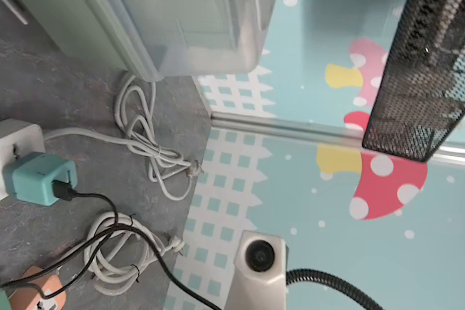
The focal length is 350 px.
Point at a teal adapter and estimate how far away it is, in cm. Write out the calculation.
Location: (36, 180)
Edges: (35, 204), (44, 153)
Apparent size = √((44 − 35)² + (204 − 153)²) = 52 px
Actual size ≈ 4.3 cm
Distance = focal length × actual size ÷ apparent size = 350 × 4.3 ÷ 52 = 28.9 cm
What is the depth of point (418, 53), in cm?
32.8
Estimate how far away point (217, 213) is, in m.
0.895
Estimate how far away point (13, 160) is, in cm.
30.6
